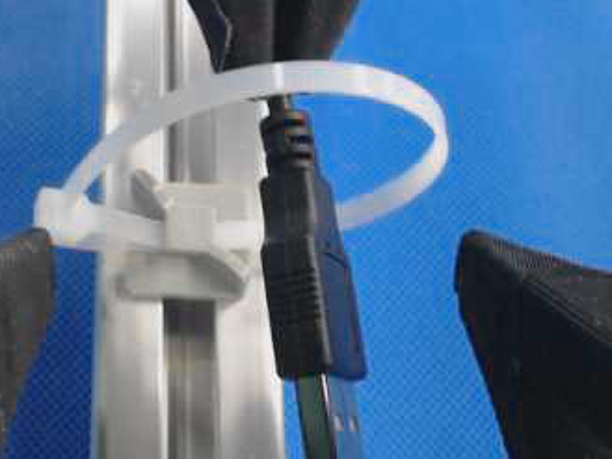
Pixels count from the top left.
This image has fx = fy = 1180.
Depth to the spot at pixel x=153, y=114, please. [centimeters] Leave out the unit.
15.9
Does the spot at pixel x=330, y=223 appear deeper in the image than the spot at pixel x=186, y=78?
No.
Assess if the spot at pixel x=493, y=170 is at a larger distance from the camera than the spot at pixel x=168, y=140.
Yes.
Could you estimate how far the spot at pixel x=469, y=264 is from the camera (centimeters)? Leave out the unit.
15.4
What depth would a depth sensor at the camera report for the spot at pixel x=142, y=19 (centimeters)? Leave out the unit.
21.8
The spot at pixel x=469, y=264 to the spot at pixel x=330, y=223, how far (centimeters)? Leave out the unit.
1.9
